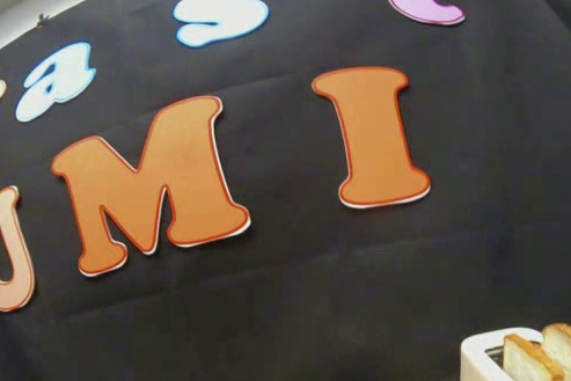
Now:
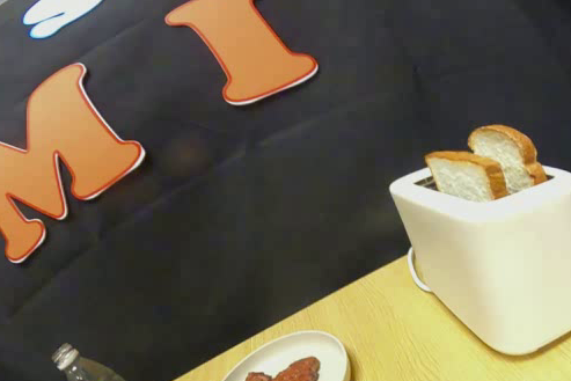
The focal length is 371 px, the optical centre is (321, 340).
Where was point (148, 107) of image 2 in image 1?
[268, 177]
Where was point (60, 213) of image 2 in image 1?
[148, 248]
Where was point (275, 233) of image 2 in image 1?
[340, 333]
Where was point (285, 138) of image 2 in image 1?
[381, 252]
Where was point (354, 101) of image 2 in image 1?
[451, 234]
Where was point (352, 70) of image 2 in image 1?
[457, 199]
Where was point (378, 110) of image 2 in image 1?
[467, 247]
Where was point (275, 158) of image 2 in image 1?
[365, 268]
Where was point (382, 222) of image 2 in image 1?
[433, 352]
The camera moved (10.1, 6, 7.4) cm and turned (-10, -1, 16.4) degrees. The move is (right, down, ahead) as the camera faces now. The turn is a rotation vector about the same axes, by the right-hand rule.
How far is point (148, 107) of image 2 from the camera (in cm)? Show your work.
Same point in image 1: (268, 177)
Lens distortion: too large to triangulate
Estimated depth ≈ 42.7 cm
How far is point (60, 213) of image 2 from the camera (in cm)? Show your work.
Same point in image 1: (148, 248)
Lens distortion: too large to triangulate
Estimated depth ≈ 50.2 cm
